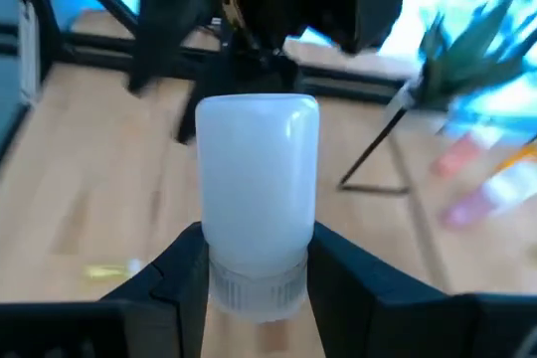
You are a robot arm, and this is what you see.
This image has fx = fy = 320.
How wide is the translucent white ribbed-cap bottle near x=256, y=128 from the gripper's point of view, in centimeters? 3.2
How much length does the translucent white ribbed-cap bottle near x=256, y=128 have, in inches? 2.5
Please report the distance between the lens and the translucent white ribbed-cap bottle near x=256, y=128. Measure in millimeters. 79
